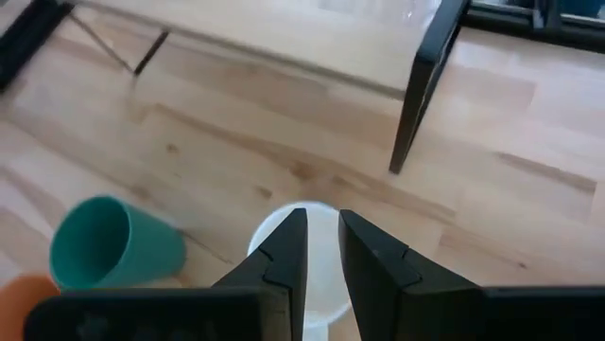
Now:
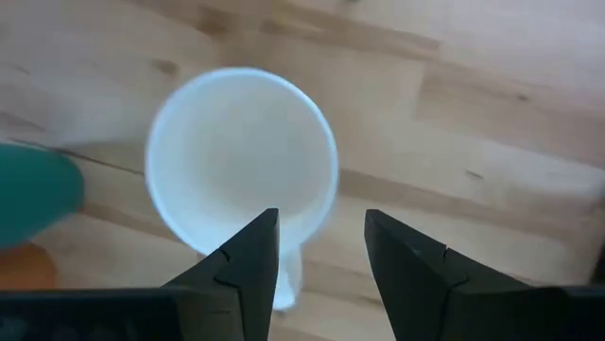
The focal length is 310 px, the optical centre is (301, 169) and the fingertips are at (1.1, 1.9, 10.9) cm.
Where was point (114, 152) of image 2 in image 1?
[214, 241]
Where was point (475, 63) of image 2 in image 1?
[482, 232]
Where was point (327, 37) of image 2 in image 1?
[373, 193]
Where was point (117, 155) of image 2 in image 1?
[216, 243]
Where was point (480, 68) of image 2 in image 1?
[487, 236]
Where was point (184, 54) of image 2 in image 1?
[278, 186]
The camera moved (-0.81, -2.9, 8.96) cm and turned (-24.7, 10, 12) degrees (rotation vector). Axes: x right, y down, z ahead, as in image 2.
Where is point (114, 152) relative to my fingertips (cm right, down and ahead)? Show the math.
In image 1: (214, 241)
Lens distortion: small
Corrected for the turn = (214, 241) rotated by (24.7, -10, -12) degrees = (158, 130)
Disparity in x = 158 - 114 = 44 px
Pixels from centre = 158 - 301 = -143 px
Depth = (focal length * move right - pixels from centre * move ahead) / disparity = (310 * (-0.81) - (-143) * 8.96) / 44 = (-251.1 - (-1281.28)) / 44 = 1030.18 / 44 = 23.4 cm
Right of the camera = (x - centre x) * depth / focal length = (114 - 301) * 23.4 / 310 = -14.1 cm
Down from the camera = (y - centre y) * depth / focal length = (152 - 169) * 23.4 / 310 = -1.3 cm
From the fingertips = (right, down, depth) - fingertips = (-14.1, -1.3, 23.4) - (1.1, 1.9, 10.9) = (-15.2, -3.2, 12.5) cm
Between the fingers? no
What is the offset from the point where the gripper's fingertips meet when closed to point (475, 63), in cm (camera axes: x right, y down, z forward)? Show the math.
In image 1: (482, 232)
Lens distortion: small
Corrected for the turn = (482, 232) rotated by (24.7, -10, -12) degrees = (414, 65)
Disparity in x = 414 - 475 = -61 px
Pixels from centre = 414 - 301 = 113 px
Depth = (focal length * move right - pixels from centre * move ahead) / disparity = (310 * (-0.81) - 113 * 8.96) / (-61) = (-251.1 - 1012.48) / (-61) = -1263.58 / (-61) = 20.7 cm
Right of the camera ≈ 11.8 cm
Down from the camera ≈ -7.1 cm
From the fingertips = (right, down, depth) - fingertips = (11.8, -7.1, 20.7) - (1.1, 1.9, 10.9) = (10.7, -9.0, 9.8) cm
Between the fingers? no
